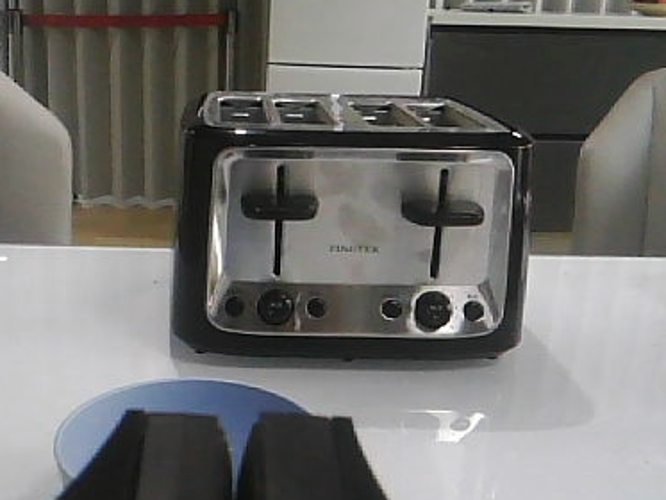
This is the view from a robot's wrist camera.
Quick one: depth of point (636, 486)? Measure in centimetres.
52.4 centimetres
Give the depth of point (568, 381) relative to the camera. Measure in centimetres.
66.4 centimetres
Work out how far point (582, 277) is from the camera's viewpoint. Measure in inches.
35.8 inches
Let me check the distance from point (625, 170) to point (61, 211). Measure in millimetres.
1068 millimetres
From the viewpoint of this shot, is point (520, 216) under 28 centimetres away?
no
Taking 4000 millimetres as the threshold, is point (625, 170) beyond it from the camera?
no
